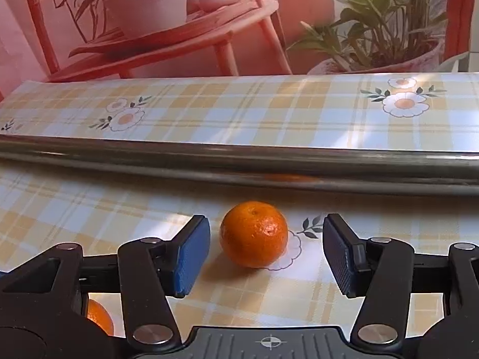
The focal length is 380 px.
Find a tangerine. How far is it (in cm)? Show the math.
Pixel: (253, 234)
Endpoints: (220, 227), (287, 241)
Span in the image = √((287 - 220)² + (241 - 227)²) = 68 px
True span ≈ 3.8 cm
Distance = focal length · true span / span in the image = 380 · 3.8 / 68 = 21.2 cm
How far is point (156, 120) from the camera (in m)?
0.358
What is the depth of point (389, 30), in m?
0.750
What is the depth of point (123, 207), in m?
0.271
